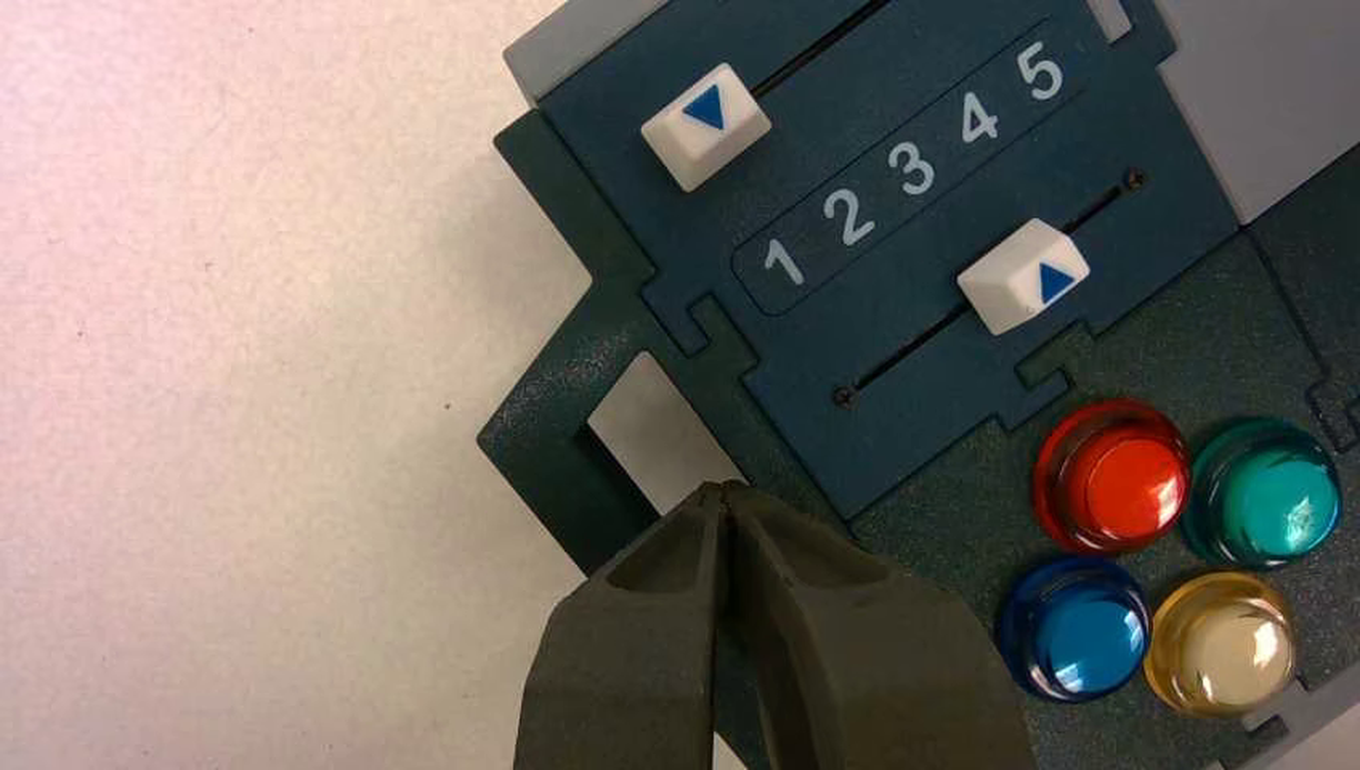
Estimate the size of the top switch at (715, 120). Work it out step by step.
Actual size ~ 1.8 cm
Opposite edges: (663, 161), (750, 93)
Apparent size = sqrt((750 - 663)**2 + (161 - 93)**2) = 110 px
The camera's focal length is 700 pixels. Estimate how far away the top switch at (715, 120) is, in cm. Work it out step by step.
Distance = focal length * actual size / apparent size = 700 * 1.8 / 110 = 11.5 cm
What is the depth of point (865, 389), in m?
0.128
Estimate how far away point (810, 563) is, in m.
0.096
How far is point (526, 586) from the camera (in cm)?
21.7
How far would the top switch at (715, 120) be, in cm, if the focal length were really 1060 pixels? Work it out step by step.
Distance = focal length * actual size / apparent size = 1060 * 1.8 / 110 = 17.3 cm
